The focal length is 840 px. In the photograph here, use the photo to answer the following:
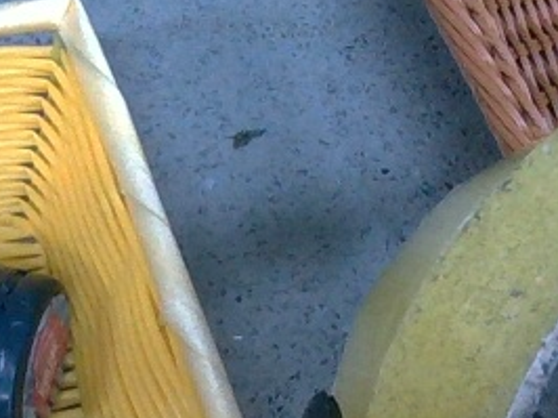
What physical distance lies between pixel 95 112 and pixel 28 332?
0.062 m

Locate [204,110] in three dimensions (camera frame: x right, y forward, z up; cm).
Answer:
(-2.7, 31.1, 3.5)

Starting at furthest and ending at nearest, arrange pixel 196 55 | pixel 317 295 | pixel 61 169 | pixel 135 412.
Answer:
pixel 196 55 > pixel 317 295 > pixel 61 169 > pixel 135 412

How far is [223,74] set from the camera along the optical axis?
1.043ft

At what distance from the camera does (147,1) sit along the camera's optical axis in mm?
327

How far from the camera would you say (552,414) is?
280mm

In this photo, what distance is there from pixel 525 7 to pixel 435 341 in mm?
272

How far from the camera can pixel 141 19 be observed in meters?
0.323

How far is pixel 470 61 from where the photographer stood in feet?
0.835

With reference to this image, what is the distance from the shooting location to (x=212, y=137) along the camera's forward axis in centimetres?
30.7

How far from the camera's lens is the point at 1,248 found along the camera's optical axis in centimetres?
27.3

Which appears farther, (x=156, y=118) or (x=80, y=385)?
(x=156, y=118)

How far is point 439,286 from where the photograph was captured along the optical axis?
0.282 ft

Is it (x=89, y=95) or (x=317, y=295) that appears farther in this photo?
(x=317, y=295)

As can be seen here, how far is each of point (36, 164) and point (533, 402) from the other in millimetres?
208

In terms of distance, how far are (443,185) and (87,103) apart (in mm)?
137

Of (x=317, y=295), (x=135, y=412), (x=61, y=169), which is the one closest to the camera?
(x=135, y=412)

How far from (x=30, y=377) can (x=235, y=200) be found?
106 millimetres

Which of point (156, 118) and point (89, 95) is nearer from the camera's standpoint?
point (89, 95)

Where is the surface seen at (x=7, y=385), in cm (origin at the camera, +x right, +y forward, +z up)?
(-6.8, 21.2, -4.4)

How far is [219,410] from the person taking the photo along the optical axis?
20.1 cm

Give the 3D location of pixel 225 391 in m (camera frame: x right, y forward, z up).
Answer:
(-0.013, 0.204, -0.045)
